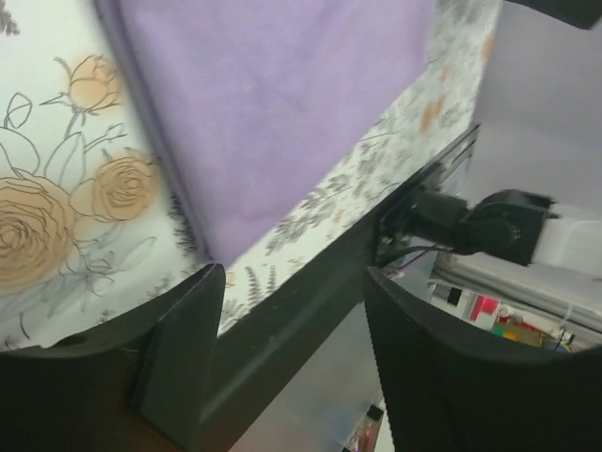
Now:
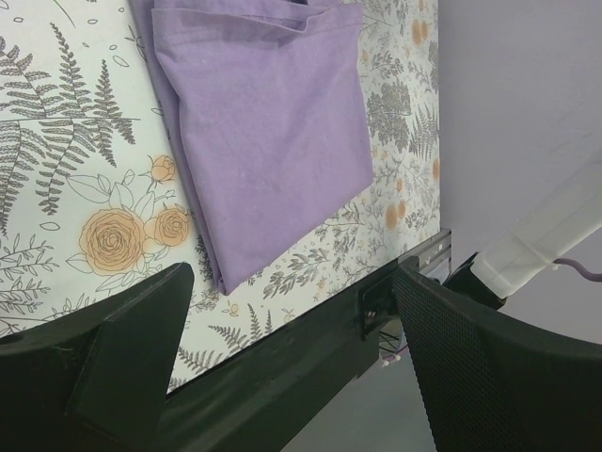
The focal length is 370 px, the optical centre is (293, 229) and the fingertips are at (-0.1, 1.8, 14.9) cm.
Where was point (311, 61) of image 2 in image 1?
out of view
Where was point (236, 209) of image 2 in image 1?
[235, 153]
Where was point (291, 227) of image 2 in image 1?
[313, 164]
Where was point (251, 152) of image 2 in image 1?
[262, 42]
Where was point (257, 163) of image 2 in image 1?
[271, 64]
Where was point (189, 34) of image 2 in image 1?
out of view
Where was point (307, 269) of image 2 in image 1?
[323, 205]
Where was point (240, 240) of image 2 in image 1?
[240, 200]
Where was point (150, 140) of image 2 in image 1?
[58, 24]
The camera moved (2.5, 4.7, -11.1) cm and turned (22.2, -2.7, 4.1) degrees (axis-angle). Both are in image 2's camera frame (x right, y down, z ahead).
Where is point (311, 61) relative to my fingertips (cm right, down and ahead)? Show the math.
In image 1: out of view, so can't triangulate
Estimated depth ≈ 34.8 cm
Right of the camera = (x - centre x) × depth / focal length = (311 - 293) × 34.8 / 370 = 1.7 cm
Down from the camera = (y - centre y) × depth / focal length = (61 - 229) × 34.8 / 370 = -15.8 cm
From the fingertips = (right, down, depth) - fingertips = (1.7, -15.8, 34.8) - (-0.1, 1.8, 14.9) = (1.8, -17.6, 19.9) cm
Between the fingers? no
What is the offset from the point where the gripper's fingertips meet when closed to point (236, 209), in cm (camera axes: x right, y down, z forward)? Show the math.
In image 1: (235, 153)
Lens distortion: small
With the camera's turn undone = (235, 153) rotated by (-22.2, 2.7, -4.1) degrees = (253, 302)
Disparity in y = 302 - 209 = 93 px
Pixels from centre = 302 - 229 = 73 px
Depth = (focal length × move down - pixels from centre × move ahead) / disparity = (370 × 4.7 - 73 × (-11.1)) / 93 = (1739 - (-810.3)) / 93 = 2549.3 / 93 = 27.4 cm
Right of the camera = (x - centre x) × depth / focal length = (236 - 293) × 27.4 / 370 = -4.2 cm
Down from the camera = (y - centre y) × depth / focal length = (209 - 229) × 27.4 / 370 = -1.5 cm
From the fingertips = (right, down, depth) - fingertips = (-4.2, -1.5, 27.4) - (-0.1, 1.8, 14.9) = (-4.1, -3.3, 12.5) cm
Between the fingers? no
